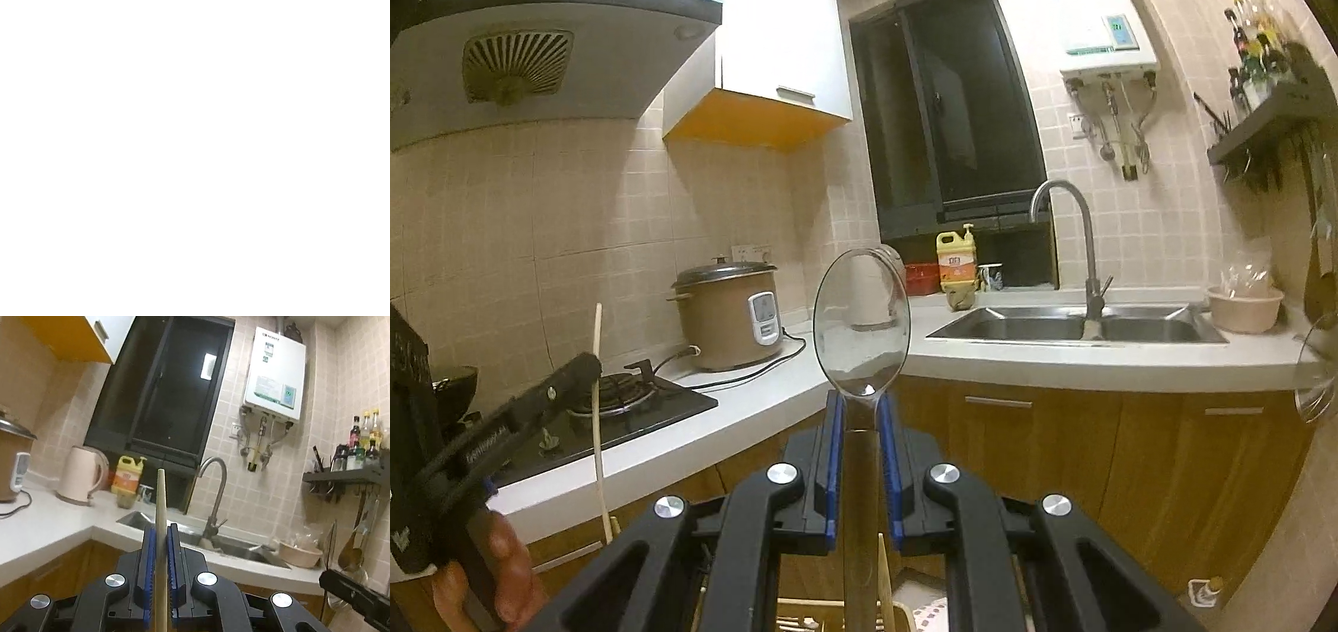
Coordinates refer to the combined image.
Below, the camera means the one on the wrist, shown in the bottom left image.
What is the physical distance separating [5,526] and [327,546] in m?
1.233

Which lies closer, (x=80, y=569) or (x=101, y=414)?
(x=80, y=569)

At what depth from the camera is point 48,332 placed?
30.64 inches

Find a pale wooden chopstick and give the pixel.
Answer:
[160, 505]

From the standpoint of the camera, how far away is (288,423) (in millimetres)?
1320

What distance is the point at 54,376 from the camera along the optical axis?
104.2 cm

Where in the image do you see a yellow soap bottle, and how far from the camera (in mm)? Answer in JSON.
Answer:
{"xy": [126, 476], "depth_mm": 1310}

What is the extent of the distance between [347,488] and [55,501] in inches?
50.45

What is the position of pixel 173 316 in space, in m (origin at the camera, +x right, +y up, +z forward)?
(-0.116, 1.100, 1.418)

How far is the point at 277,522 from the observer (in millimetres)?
1337

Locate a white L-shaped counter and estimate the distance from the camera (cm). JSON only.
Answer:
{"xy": [45, 540], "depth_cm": 44.1}

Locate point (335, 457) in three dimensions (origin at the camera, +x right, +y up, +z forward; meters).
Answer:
(0.620, 0.072, 0.928)

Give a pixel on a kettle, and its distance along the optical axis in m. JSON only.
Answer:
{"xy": [82, 474], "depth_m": 0.899}

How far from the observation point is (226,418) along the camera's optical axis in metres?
1.355

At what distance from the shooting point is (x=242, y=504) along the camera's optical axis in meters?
1.334

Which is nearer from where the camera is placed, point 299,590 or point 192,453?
point 299,590

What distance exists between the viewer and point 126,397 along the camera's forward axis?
1.405 m

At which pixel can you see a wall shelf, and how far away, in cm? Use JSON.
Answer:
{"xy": [354, 474], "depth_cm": 74.2}

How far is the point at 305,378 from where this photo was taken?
1.351 m

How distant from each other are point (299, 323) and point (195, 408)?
41.76 inches

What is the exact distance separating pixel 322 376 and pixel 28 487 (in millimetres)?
1679

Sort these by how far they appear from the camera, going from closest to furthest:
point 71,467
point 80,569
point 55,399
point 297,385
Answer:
1. point 80,569
2. point 71,467
3. point 55,399
4. point 297,385
